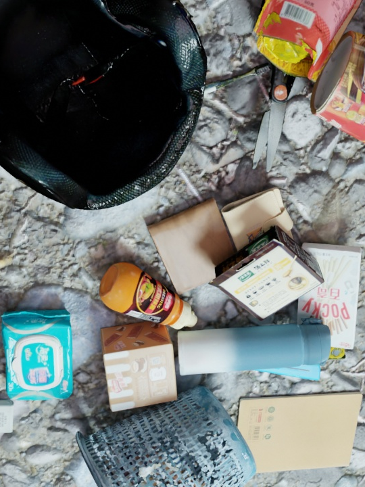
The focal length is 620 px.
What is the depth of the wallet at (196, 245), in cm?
86.4
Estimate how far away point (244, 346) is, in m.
0.858
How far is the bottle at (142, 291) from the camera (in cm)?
86.0
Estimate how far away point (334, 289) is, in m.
0.897
